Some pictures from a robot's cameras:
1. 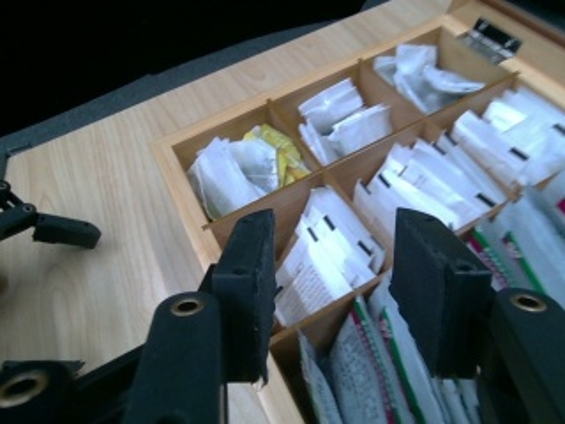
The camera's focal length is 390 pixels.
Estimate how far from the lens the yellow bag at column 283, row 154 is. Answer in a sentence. I'd estimate 9.0 inches.
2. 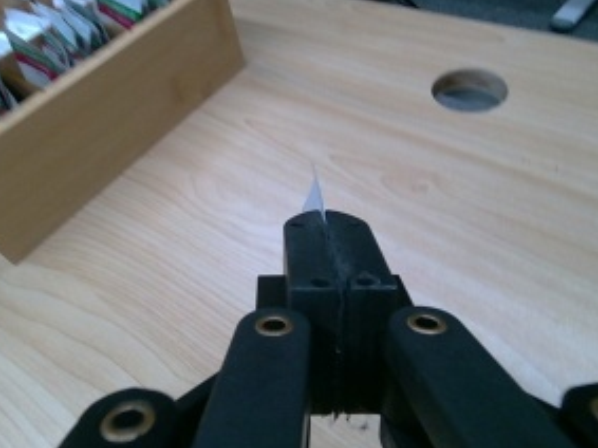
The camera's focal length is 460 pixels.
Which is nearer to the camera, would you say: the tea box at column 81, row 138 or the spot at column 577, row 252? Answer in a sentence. The spot at column 577, row 252 is nearer.
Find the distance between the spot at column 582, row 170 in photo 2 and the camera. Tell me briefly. About 10.4 inches from the camera.
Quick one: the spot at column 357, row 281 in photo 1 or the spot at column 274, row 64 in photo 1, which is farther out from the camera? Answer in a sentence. The farther one is the spot at column 274, row 64 in photo 1.
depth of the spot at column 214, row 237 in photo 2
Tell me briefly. Around 10.7 inches.
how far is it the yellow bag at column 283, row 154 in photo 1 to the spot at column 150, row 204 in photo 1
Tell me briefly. Roughly 5.4 inches in a straight line.
